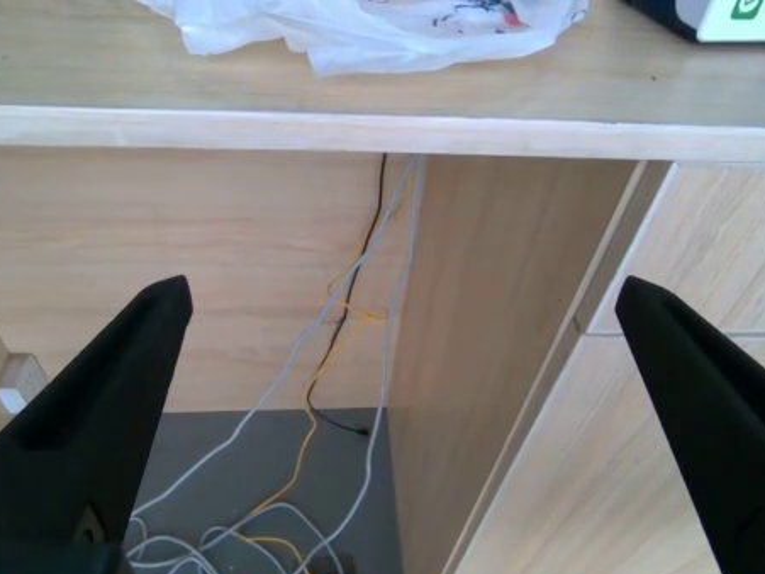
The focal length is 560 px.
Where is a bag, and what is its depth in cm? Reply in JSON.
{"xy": [358, 34], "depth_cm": 24.2}
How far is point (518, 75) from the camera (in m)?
0.276
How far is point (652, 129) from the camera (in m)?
0.253
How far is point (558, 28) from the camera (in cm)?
28.8
